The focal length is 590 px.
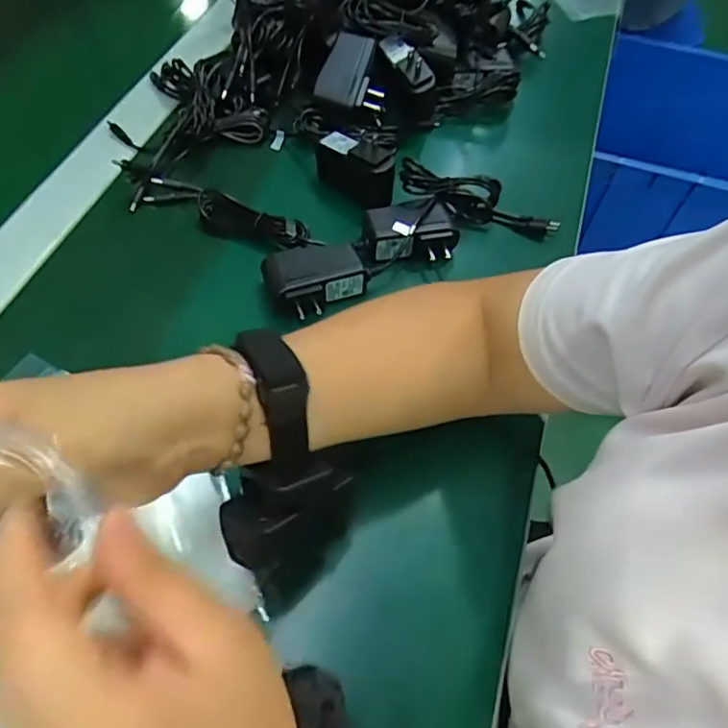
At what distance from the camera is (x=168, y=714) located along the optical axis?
0.151 meters

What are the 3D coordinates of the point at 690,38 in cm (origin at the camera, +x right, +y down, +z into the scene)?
(65.7, -65.5, 119.8)

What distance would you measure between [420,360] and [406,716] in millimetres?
213

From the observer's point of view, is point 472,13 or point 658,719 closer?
point 658,719

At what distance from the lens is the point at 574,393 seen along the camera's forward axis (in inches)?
11.94

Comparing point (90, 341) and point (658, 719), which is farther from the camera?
point (90, 341)

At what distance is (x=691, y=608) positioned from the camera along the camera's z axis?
20.7cm

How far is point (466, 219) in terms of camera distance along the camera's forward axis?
0.506 m

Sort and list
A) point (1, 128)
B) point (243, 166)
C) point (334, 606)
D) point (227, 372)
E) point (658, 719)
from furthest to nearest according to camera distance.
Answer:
point (1, 128), point (243, 166), point (334, 606), point (227, 372), point (658, 719)

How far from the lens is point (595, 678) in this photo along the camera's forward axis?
241mm

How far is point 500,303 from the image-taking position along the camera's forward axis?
13.73 inches

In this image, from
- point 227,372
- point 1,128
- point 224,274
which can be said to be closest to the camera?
point 227,372

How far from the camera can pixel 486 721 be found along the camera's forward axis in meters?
0.348

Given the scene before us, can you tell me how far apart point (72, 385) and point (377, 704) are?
26.2 cm

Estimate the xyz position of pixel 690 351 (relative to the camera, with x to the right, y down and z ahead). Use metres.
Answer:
(0.126, -0.005, 0.230)

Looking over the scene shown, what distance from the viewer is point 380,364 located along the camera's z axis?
32.5 cm

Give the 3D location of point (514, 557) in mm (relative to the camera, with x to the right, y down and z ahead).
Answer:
(95, 122, 375)

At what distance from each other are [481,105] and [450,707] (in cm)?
52.3

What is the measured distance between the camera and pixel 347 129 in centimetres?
54.8

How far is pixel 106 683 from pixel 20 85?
1.864 meters

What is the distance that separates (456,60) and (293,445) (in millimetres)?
466

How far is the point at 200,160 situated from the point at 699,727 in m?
0.508

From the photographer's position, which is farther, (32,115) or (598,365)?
(32,115)
